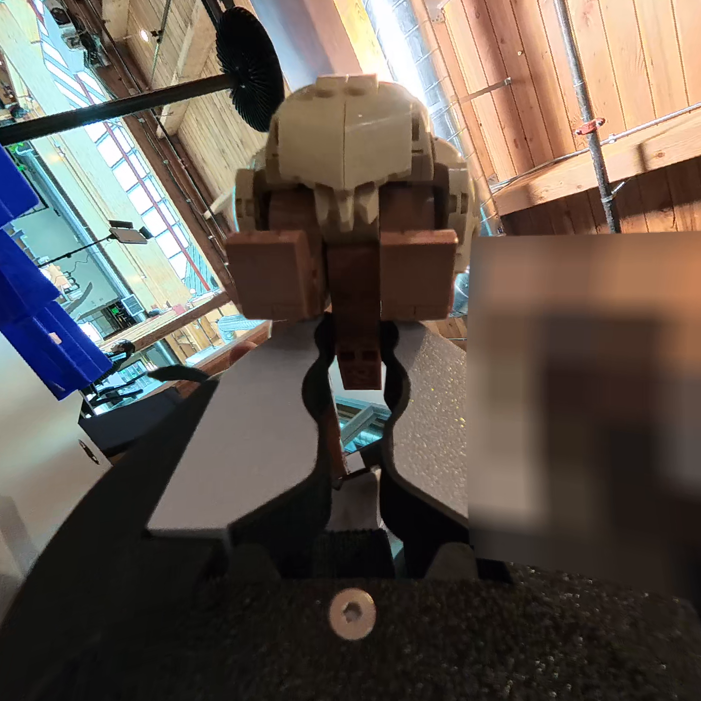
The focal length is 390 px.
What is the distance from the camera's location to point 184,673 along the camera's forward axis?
45 mm

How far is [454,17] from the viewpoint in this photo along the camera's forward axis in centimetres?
232.0

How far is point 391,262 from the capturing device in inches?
4.03

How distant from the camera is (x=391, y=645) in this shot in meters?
0.047

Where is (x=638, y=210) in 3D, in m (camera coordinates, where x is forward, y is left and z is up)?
(2.176, -1.637, 0.795)

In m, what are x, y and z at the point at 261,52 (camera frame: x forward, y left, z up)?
(1.430, 0.319, 1.094)

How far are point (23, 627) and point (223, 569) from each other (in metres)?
0.025

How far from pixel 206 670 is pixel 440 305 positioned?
3.48 inches

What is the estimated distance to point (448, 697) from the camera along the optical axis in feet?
0.139

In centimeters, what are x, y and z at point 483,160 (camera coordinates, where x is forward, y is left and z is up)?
(264.8, -91.7, 130.3)

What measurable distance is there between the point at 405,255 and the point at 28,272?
2.614 ft

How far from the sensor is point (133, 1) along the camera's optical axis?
4.662 meters

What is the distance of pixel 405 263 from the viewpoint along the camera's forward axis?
0.334 ft

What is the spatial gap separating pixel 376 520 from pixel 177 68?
5.668 meters

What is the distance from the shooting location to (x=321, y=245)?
112 mm

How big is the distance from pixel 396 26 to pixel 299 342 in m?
2.247

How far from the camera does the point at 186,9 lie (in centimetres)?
402.3

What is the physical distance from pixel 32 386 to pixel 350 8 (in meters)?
2.633
